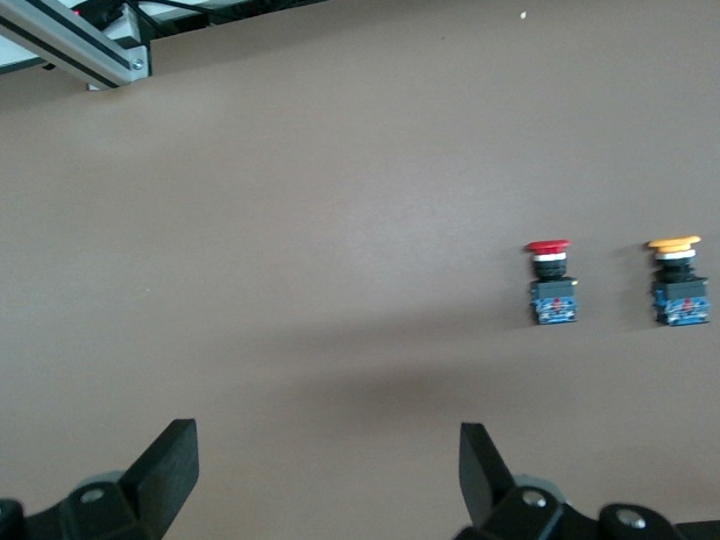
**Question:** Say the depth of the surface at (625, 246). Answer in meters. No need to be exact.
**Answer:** 0.43 m

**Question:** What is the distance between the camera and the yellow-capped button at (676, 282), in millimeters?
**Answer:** 407 mm

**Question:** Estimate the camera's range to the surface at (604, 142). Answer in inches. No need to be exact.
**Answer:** 17 in

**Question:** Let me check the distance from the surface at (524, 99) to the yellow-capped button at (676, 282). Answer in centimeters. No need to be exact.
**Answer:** 22 cm

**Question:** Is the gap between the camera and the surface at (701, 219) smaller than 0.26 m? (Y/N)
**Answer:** N

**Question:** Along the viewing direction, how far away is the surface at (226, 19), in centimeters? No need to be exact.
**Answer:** 49 cm

